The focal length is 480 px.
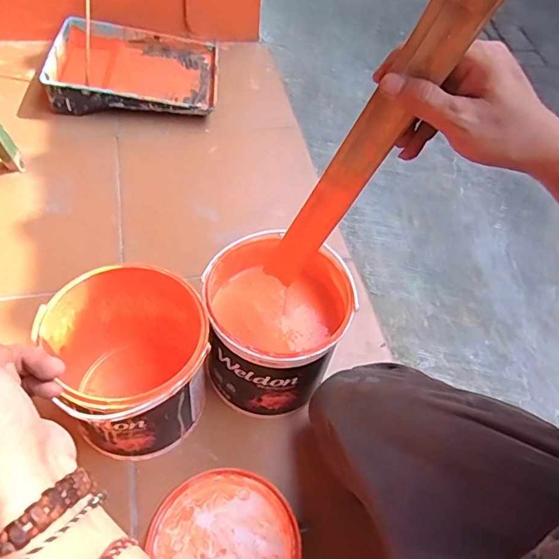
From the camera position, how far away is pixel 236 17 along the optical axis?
4.195 feet

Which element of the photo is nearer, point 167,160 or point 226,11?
point 167,160

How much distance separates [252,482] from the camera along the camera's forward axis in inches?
24.17

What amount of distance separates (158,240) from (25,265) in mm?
222

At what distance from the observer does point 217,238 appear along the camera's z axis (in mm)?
876

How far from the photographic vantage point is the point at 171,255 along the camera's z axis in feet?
2.78

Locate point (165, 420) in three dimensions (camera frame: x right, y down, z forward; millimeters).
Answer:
(-131, 162, 557)

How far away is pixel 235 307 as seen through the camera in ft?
2.06

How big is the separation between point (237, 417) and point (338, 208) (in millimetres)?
345

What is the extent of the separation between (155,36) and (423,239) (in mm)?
818

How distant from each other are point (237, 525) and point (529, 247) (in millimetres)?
871

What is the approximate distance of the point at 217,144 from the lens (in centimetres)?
104.4

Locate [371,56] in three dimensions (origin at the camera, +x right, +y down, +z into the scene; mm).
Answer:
(293, -712, 1533)

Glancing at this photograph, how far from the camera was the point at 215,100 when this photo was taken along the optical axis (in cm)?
109.9

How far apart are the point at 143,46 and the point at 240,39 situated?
277mm

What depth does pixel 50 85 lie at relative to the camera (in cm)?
98.0

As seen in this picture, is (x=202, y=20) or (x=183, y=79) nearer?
(x=183, y=79)

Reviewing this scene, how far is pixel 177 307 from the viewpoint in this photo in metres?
0.63

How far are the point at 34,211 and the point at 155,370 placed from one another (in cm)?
41.4

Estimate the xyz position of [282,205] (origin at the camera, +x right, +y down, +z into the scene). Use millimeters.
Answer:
(5, -143, 928)

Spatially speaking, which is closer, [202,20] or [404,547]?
[404,547]

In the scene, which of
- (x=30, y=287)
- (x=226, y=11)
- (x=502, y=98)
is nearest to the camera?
(x=502, y=98)

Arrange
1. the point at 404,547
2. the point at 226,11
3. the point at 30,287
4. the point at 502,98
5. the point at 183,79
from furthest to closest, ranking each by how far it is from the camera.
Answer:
the point at 226,11 > the point at 183,79 > the point at 30,287 > the point at 404,547 > the point at 502,98
